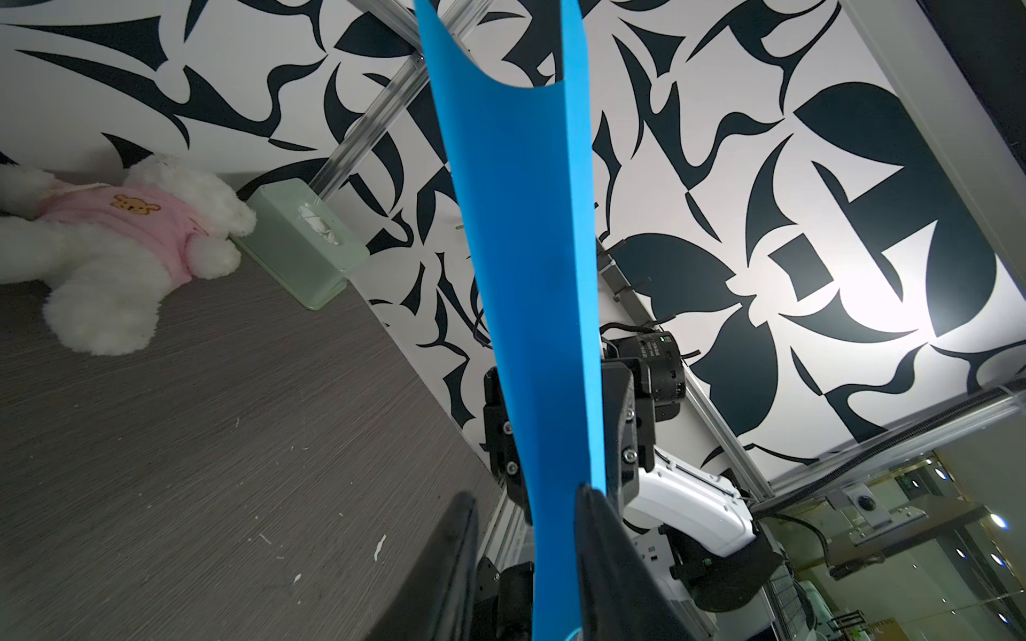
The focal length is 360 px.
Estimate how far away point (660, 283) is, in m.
0.68
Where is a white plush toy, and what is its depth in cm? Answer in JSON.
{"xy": [112, 243], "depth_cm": 37.1}
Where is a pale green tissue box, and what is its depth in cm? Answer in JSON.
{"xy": [301, 243], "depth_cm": 60.0}
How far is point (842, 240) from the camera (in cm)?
59.3
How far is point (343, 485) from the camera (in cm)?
52.2
